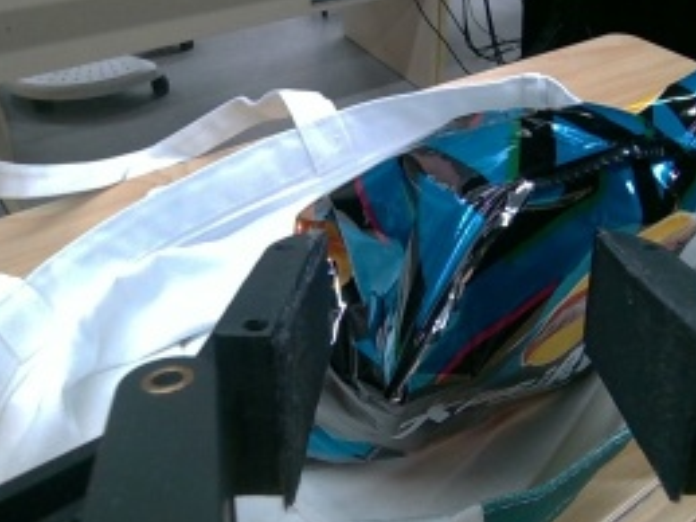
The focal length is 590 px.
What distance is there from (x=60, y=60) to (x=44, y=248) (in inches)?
41.57

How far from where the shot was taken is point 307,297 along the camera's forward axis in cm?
8.9

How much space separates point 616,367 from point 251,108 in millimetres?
348

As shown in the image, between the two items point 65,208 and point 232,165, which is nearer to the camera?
point 232,165

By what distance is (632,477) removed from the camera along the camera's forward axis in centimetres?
24.9

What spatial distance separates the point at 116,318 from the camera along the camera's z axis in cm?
28.1

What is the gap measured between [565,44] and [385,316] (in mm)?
1462

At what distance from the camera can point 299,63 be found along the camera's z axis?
1.913 meters

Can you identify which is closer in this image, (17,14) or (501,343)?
(501,343)

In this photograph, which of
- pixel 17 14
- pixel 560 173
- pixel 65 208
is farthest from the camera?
pixel 17 14

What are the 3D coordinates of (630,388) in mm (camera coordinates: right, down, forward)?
(43, 20, 86)

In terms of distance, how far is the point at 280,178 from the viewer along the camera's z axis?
1.062 feet

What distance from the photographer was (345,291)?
160mm

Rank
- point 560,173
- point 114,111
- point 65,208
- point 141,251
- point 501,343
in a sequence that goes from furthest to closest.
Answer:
point 114,111 → point 65,208 → point 141,251 → point 501,343 → point 560,173

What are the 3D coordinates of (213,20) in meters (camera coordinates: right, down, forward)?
(-0.304, -0.552, 1.347)

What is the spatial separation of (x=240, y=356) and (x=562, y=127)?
0.084 metres

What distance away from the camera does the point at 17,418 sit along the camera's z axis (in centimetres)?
22.6

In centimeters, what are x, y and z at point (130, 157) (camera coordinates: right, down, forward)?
(-16.4, -7.9, 45.5)

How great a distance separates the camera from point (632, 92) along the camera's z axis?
501 millimetres

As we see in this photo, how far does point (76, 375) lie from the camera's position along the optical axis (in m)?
0.249

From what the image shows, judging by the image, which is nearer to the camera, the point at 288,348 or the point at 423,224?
the point at 288,348

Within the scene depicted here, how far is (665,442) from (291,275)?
58 mm

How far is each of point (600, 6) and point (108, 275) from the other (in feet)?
4.663
